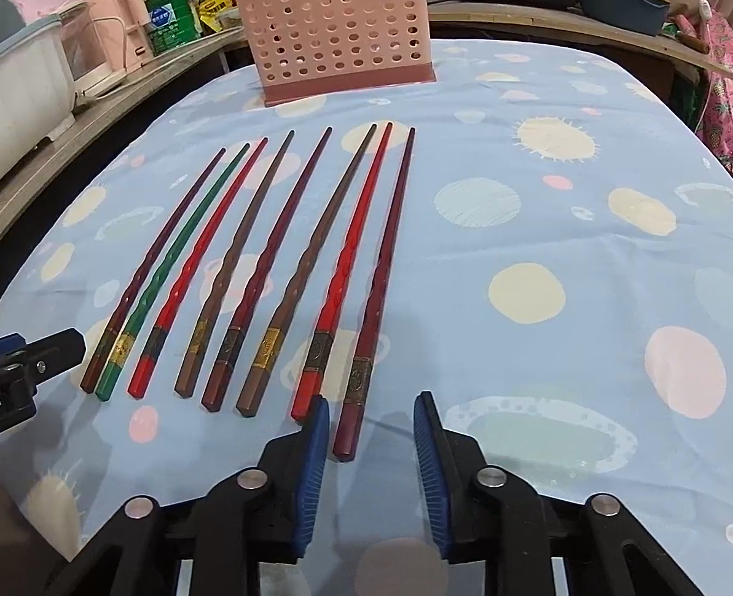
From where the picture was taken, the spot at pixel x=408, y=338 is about 15.5 centimetres away.
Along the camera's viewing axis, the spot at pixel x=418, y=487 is 11.6 centimetres out.
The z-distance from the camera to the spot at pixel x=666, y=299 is 14.2 centimetres.
